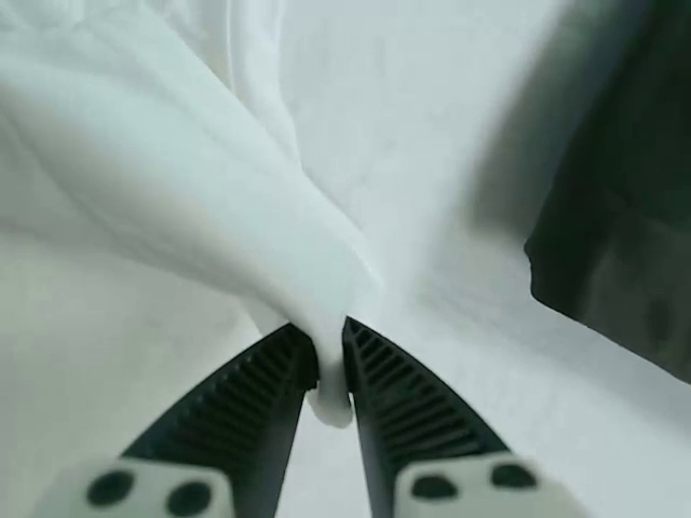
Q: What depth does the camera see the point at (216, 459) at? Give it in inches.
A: Maybe 3 inches.
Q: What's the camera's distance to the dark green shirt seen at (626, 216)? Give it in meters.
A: It's roughly 0.15 meters from the lens.
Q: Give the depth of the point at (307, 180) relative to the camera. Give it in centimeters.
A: Estimated at 17 centimeters.
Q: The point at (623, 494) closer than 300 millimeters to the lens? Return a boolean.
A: true
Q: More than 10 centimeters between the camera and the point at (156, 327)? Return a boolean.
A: true
